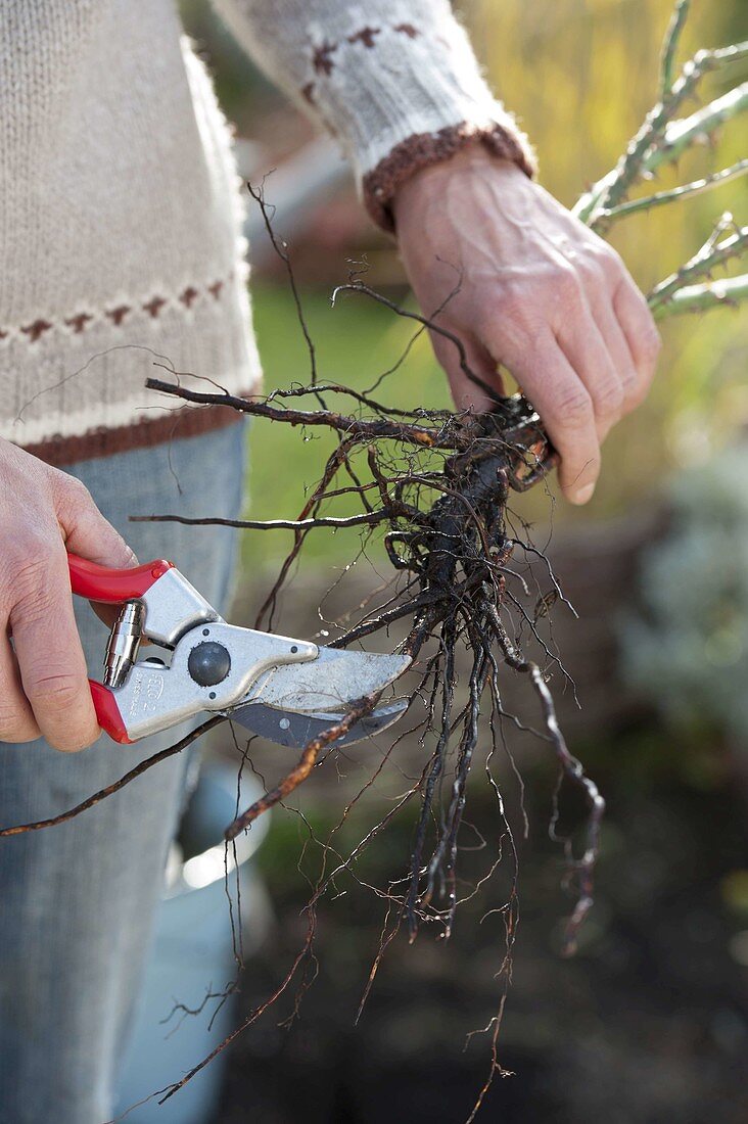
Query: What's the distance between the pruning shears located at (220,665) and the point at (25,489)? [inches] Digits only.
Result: 4.4
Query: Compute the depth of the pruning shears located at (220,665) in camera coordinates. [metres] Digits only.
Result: 0.675
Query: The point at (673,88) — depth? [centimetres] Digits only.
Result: 87.5
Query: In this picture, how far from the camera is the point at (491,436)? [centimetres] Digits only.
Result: 78.1
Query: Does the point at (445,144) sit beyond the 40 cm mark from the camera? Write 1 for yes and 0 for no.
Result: 1
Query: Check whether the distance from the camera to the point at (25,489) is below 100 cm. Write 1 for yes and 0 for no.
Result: 1
